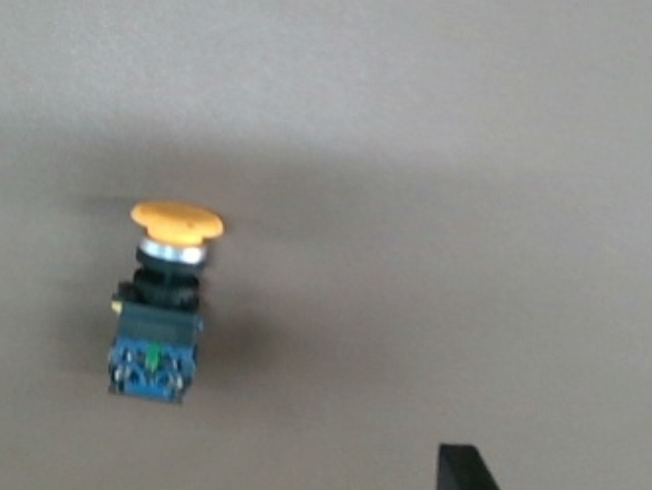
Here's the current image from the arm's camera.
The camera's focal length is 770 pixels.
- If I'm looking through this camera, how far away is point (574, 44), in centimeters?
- 34.7 centimeters
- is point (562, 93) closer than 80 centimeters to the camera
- Yes
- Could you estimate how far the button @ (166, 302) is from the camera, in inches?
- 12.5 inches
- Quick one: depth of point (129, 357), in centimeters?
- 32.0 centimeters
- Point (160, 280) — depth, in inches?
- 12.4 inches
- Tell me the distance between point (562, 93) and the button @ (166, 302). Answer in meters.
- 0.200 meters
